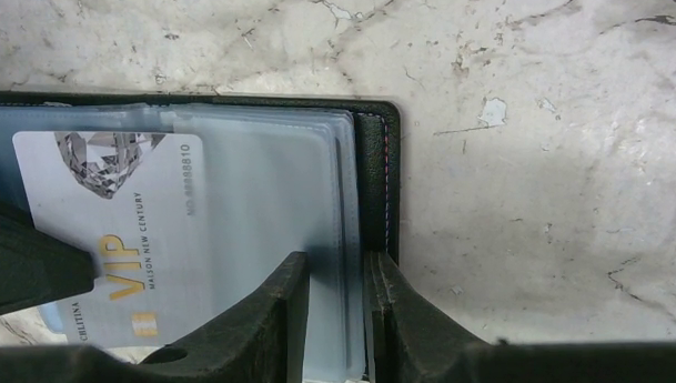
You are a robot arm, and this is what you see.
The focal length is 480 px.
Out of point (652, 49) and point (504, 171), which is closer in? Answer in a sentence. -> Point (652, 49) and point (504, 171) differ in depth, and the closer of them is point (652, 49).
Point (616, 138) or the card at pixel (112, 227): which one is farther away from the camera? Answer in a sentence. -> Measured from the camera, the farther of point (616, 138) and the card at pixel (112, 227) is the card at pixel (112, 227).
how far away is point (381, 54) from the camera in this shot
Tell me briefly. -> The distance between the lens and point (381, 54) is 0.131 m.
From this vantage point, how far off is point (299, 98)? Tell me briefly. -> Point (299, 98) appears at a camera distance of 0.143 m.
